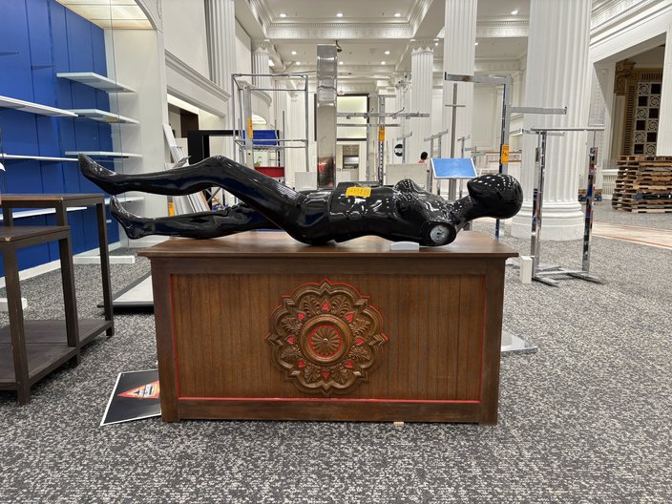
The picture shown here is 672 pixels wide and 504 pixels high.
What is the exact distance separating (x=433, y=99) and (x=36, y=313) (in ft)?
81.0

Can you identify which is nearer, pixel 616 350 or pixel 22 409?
pixel 22 409

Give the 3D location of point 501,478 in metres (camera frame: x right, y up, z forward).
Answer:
(0.53, -0.73, 1.51)

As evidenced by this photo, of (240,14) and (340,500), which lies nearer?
(340,500)

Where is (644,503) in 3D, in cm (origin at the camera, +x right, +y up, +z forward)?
(91, -74, 139)

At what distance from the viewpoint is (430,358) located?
1793 millimetres

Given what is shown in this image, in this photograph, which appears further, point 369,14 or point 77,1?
point 369,14

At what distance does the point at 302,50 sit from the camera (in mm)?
20156

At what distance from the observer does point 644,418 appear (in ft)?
6.23

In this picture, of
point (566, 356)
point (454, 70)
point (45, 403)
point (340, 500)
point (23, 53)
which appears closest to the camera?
point (340, 500)

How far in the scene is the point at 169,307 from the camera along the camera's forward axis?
1.77 metres

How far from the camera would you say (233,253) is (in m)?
1.70

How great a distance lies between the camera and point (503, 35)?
1719 cm

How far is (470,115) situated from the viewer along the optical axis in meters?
10.7

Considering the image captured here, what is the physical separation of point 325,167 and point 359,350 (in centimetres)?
176

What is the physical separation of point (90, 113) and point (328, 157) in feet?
12.0

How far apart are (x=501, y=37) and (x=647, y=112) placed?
579 cm

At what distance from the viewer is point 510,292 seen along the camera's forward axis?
4008 mm

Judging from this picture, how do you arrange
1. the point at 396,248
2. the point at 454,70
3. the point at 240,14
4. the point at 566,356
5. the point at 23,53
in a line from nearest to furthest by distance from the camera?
1. the point at 396,248
2. the point at 566,356
3. the point at 23,53
4. the point at 454,70
5. the point at 240,14

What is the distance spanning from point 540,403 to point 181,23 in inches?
399

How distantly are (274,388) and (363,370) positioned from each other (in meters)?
0.36

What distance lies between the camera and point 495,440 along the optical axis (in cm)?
173

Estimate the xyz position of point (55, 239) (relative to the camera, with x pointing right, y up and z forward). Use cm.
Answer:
(-134, 6, 225)
